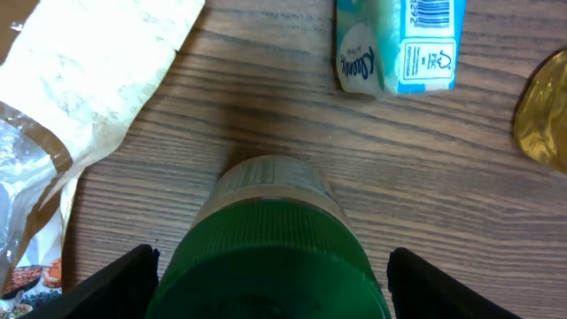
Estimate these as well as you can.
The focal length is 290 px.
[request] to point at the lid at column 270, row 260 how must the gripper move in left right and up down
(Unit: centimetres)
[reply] Left: 0.2 cm, then up: 2.3 cm
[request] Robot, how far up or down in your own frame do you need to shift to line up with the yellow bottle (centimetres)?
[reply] Up: 3.0 cm
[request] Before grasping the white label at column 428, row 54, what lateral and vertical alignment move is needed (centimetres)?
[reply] Right: 4.4 cm, then up: 6.4 cm
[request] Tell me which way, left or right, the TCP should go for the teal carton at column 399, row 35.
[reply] Right
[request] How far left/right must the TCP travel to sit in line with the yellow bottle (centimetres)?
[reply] Right: 11.9 cm
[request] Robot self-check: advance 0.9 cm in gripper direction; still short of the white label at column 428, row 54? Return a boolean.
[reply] True
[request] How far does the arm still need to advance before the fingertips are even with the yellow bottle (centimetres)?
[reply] 5.4 cm
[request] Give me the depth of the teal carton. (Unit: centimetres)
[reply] 8.3 cm
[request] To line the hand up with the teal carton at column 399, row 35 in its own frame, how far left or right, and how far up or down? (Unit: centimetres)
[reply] Right: 3.5 cm, then up: 6.9 cm
